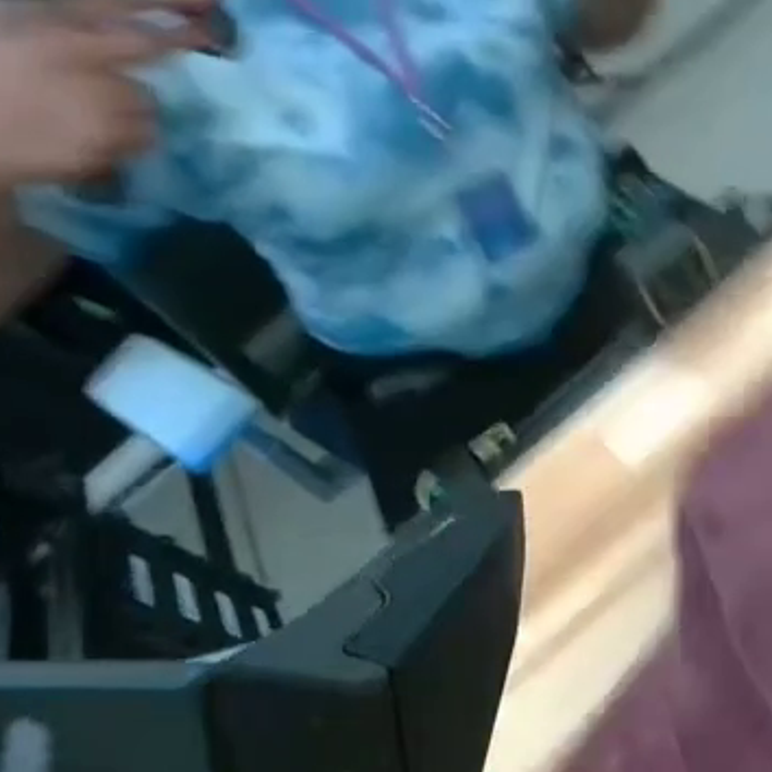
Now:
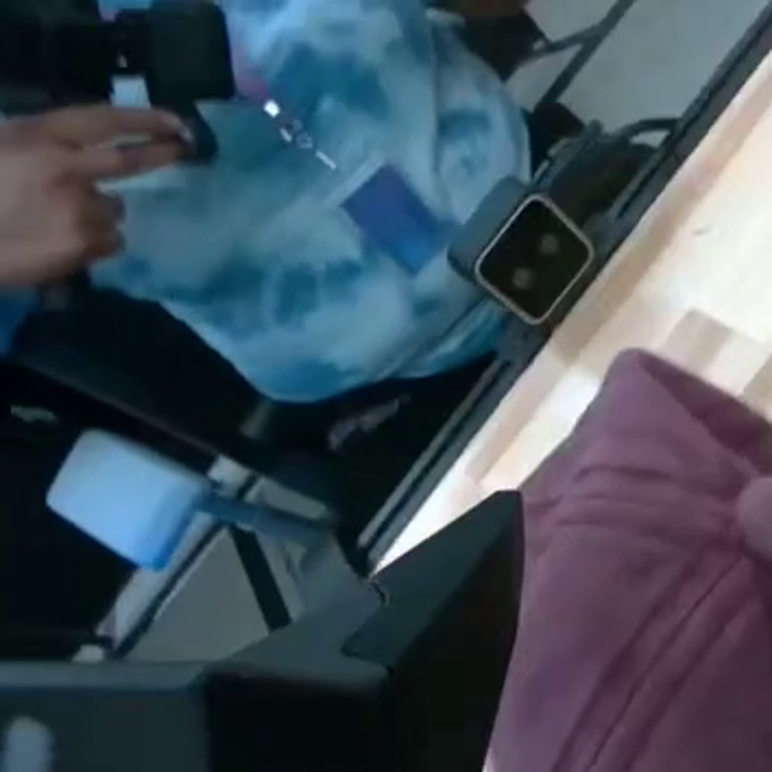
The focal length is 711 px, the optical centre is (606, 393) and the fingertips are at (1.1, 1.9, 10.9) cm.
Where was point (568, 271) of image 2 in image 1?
[692, 294]
